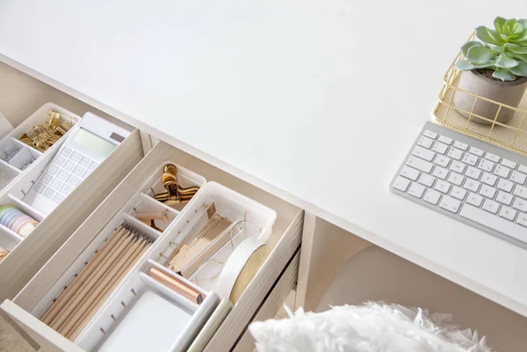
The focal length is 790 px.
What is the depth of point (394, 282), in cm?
109.8
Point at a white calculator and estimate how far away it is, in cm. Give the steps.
Position in the image: (75, 161)
Opposite edges: (33, 207), (111, 122)
Apparent span = √((111 - 33)² + (207 - 122)²) = 115 px
Physical span ≈ 17.2 cm
Depth = focal length · physical span / apparent span = 790 · 17.2 / 115 = 118.2 cm
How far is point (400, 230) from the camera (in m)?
0.95
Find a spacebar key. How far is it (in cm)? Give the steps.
Position in the image: (494, 222)
Opposite edges: (462, 209), (526, 236)
Apparent span = √((526 - 462)² + (236 - 209)²) = 69 px
Physical span ≈ 8.4 cm
Depth = focal length · physical span / apparent span = 790 · 8.4 / 69 = 96.2 cm
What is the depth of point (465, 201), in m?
0.96
